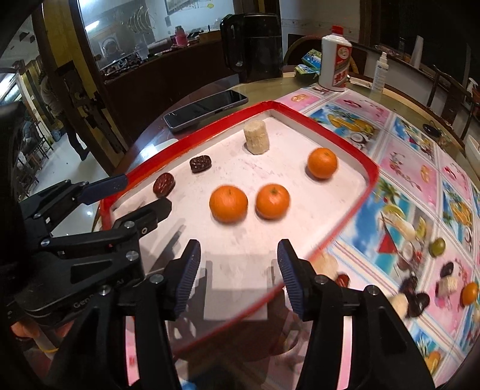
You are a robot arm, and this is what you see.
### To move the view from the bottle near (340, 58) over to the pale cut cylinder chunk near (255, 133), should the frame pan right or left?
left

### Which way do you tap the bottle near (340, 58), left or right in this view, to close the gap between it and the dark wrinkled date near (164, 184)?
left

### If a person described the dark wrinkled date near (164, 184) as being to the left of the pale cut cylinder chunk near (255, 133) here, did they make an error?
no

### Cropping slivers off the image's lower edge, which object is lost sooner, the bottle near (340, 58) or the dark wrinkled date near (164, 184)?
the dark wrinkled date

